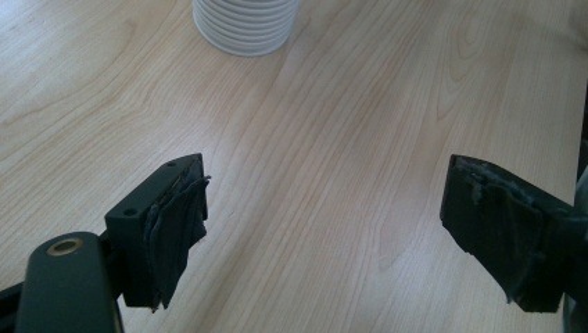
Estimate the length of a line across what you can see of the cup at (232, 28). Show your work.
True size ≈ 6.4 cm
Edges: (199, 28), (291, 28)
Apparent size = 291 - 199 = 92 px
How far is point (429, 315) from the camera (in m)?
0.18
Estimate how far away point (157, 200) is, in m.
0.07
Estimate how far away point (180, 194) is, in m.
0.07
